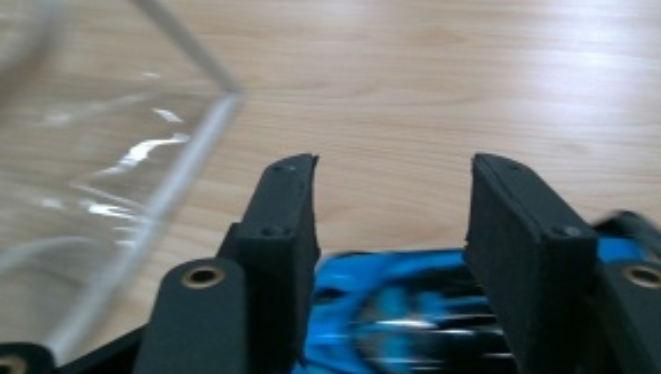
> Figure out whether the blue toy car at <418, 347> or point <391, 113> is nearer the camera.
The blue toy car at <418, 347>.
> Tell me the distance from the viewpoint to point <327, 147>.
~11.0 inches.
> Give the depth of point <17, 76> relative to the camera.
~15.7 inches.
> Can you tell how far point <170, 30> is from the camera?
~10.6 inches.
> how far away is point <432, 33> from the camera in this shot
~13.4 inches.
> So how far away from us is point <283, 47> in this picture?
~14.2 inches.
